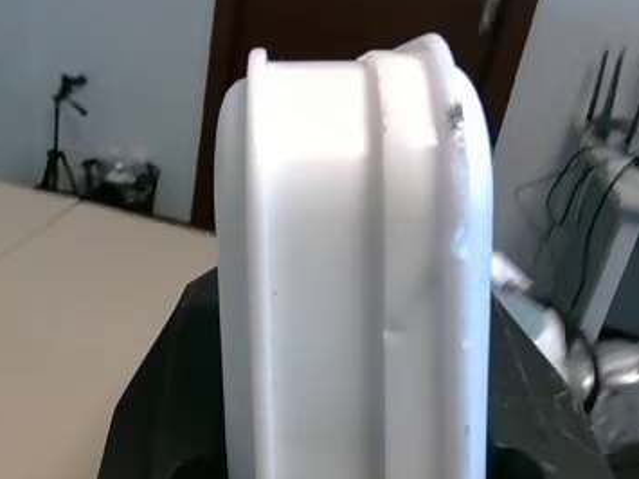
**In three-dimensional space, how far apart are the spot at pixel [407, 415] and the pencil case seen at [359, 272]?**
about 0.016 m

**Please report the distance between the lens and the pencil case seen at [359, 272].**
about 0.077 m

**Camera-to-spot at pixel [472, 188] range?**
about 0.076 m

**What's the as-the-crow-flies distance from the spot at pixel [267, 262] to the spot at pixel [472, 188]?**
about 0.023 m

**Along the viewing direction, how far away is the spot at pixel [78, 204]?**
about 0.865 m

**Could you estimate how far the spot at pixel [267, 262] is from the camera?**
about 0.076 m

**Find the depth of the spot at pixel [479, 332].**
about 0.077 m

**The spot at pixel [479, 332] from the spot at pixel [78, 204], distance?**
about 0.851 m

